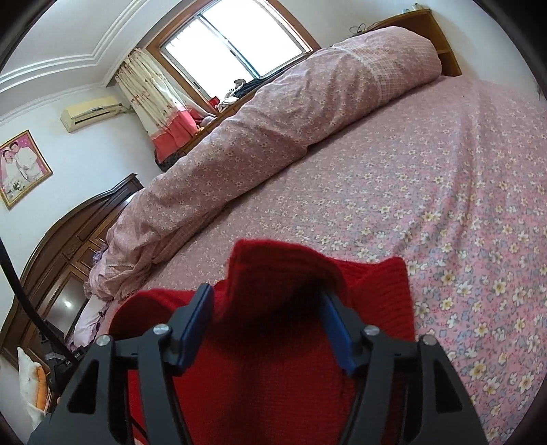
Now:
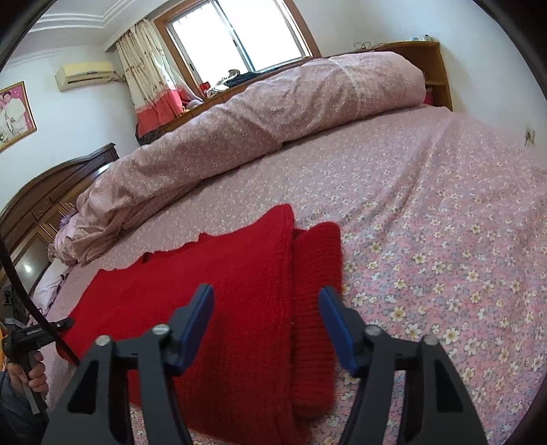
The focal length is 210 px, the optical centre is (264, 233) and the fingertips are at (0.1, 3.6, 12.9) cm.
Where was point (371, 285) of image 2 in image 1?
[448, 336]
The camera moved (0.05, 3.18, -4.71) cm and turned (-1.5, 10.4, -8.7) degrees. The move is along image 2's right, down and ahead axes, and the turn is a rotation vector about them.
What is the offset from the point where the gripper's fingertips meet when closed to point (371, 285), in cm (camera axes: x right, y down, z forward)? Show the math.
Same point in image 1: (448, 336)
Lens distortion: too large to triangulate
Depth ≈ 13.9 cm
Right of the camera ≈ 8.1 cm
Down from the camera ≈ 3.9 cm
Offset = (right, down, depth) − fingertips = (8.1, 3.9, 13.9) − (0.1, 3.6, 12.9) = (8.0, 0.3, 1.0) cm
If I closed now, would that point be between the fingertips? no
